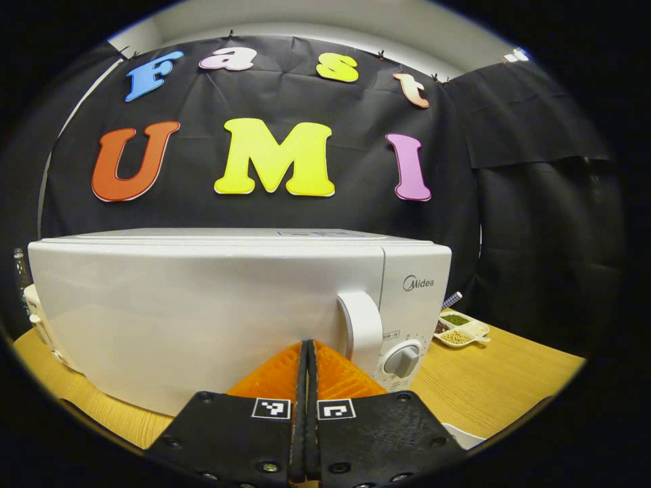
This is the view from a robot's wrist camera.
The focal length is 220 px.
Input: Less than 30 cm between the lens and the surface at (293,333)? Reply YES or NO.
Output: YES
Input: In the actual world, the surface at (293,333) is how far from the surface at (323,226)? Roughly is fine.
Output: ~48 cm
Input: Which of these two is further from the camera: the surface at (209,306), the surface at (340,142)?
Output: That would be the surface at (340,142).
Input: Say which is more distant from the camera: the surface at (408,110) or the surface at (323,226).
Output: The surface at (408,110) is deeper.
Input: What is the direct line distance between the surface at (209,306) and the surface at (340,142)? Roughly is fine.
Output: Looks like 66 cm.
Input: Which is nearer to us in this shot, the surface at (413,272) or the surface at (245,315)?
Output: It's the surface at (245,315).
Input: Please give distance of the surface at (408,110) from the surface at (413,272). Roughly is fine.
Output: Around 92 cm.
